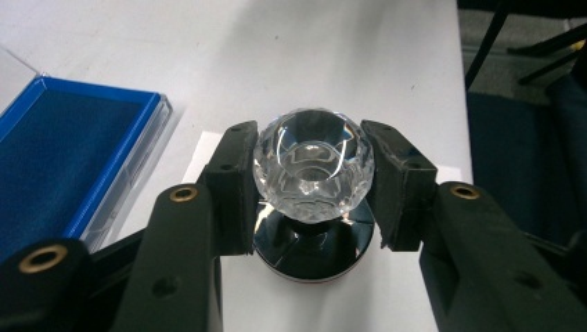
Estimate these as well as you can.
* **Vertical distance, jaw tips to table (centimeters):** 5.3
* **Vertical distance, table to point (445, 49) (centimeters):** 0.0
